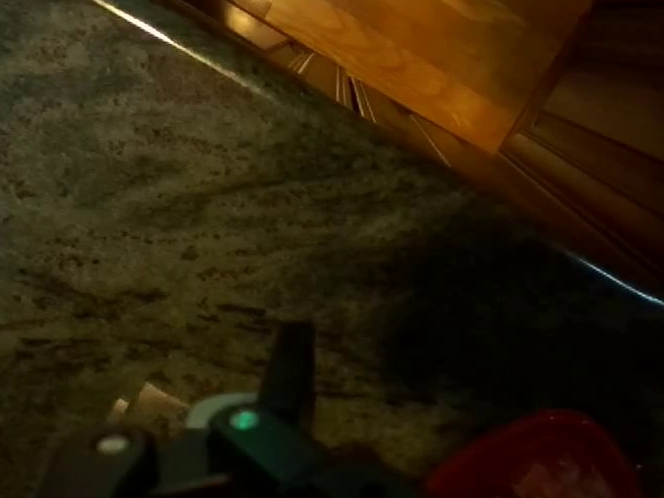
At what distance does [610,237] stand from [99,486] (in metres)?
0.731

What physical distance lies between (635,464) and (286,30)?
1.021 m

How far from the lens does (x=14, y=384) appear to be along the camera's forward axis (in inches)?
20.17

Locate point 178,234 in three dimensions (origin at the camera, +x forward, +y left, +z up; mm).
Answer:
(481, 99, 9)

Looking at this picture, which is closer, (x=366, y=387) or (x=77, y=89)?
(x=77, y=89)

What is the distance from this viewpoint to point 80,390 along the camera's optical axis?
51.3cm

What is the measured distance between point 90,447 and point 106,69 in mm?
383

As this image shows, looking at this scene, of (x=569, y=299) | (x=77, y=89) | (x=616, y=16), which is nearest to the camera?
(x=77, y=89)

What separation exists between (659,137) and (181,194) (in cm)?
53.2

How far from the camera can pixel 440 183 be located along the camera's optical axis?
1.544 ft

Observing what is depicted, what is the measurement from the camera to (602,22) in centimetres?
113.1

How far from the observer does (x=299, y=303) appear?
1.624 ft

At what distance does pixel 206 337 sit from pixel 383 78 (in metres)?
0.954

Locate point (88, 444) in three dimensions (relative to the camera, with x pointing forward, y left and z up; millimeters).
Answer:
(107, 35, -28)

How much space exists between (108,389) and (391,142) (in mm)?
258

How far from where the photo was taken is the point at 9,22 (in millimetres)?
443

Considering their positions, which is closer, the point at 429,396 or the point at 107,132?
the point at 107,132

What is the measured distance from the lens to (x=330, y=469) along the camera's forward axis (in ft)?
0.309

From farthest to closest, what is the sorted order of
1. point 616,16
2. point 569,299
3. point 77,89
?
point 616,16 → point 569,299 → point 77,89

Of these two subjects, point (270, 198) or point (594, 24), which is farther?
point (594, 24)

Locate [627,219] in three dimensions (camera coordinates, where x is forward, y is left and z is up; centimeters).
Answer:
(74.1, -30.4, 3.0)

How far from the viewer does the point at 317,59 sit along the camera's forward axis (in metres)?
1.348

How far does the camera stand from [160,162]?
46.7 cm
